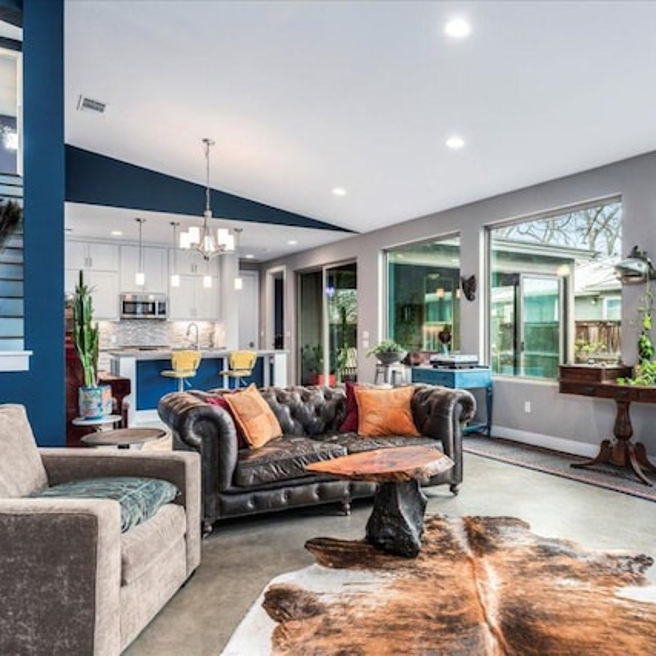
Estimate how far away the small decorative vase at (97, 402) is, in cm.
357.7
